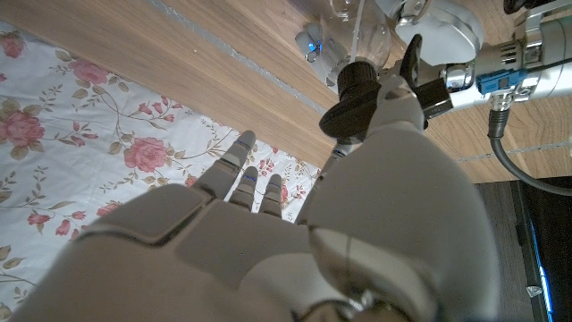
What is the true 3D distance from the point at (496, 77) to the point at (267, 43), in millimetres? about 280 mm
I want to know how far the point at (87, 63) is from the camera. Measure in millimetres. about 429 mm
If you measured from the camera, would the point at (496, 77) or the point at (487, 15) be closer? the point at (496, 77)
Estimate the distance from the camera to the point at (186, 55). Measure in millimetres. about 365 mm
